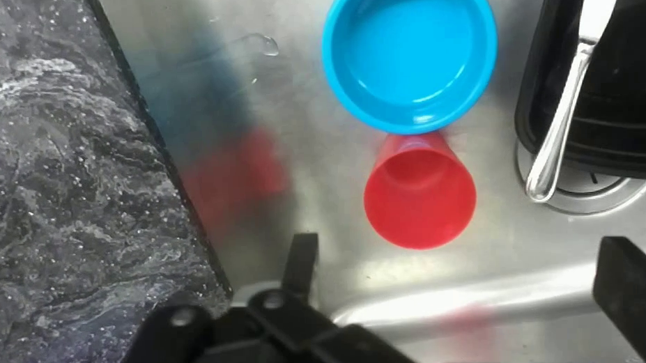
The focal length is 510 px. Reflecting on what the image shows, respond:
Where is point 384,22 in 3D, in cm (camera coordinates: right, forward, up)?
(4.4, 36.7, 11.4)

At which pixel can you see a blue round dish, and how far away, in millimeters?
[409, 42], 372 millimeters

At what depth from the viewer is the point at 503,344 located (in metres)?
0.425

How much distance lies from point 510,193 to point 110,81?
12.06 inches

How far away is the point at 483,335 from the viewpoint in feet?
1.437

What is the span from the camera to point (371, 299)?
0.481 m

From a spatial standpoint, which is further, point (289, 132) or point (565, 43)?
point (289, 132)

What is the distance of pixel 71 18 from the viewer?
271 mm

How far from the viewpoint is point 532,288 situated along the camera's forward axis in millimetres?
443

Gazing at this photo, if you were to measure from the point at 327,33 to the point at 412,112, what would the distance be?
0.087 m

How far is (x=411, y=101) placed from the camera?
1.269 ft

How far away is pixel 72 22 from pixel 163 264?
0.479 feet

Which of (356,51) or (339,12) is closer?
(339,12)

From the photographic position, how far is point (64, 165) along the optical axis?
1.012 feet

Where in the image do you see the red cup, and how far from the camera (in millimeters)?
[419,199], 396 millimeters

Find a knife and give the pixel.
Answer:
(569, 104)

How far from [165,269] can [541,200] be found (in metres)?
0.265

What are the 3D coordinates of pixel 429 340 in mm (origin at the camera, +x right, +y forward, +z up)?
(97, 454, -144)

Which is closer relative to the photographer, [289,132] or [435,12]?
[435,12]

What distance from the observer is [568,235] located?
42.1 centimetres
